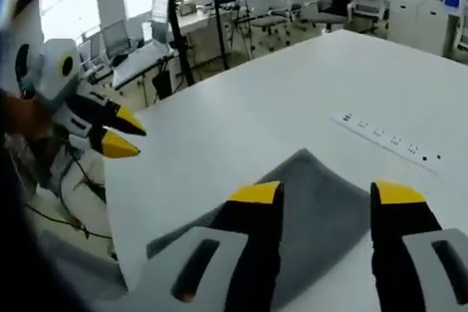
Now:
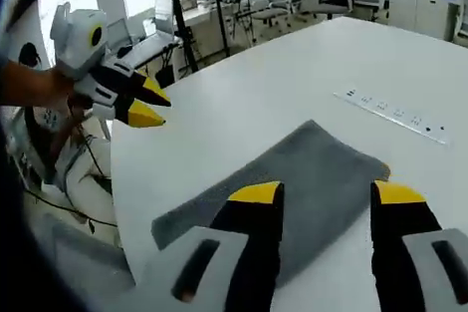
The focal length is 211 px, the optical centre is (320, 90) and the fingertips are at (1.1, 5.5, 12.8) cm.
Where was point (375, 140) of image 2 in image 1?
[370, 170]
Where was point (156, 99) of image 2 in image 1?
[131, 128]
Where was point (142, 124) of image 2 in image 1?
[118, 154]
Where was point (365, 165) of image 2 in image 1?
[360, 199]
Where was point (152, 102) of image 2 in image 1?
[128, 131]
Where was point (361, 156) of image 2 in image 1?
[356, 189]
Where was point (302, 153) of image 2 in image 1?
[296, 183]
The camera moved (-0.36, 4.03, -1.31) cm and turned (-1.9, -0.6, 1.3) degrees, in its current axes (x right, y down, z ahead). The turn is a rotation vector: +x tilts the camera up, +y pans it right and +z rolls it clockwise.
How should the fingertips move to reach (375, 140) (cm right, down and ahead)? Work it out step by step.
Match in image 1: (370, 170)
Lens distortion: too large to triangulate
Depth ≈ 37.3 cm
Right of the camera ≈ 10.1 cm
Down from the camera ≈ 9.2 cm
From the fingertips = (right, down, depth) - fingertips = (10.1, 9.2, 37.3) - (1.1, 5.5, 12.8) = (9.0, 3.7, 24.5) cm
Between the fingers? no
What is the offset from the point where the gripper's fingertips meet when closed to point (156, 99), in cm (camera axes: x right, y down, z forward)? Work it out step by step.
Match in image 1: (131, 128)
Lens distortion: too large to triangulate
Depth ≈ 21.7 cm
Right of the camera ≈ -21.7 cm
Down from the camera ≈ 1.2 cm
From the fingertips = (right, down, depth) - fingertips = (-21.7, 1.2, 21.7) - (1.1, 5.5, 12.8) = (-22.8, -4.3, 8.9) cm
Between the fingers? no
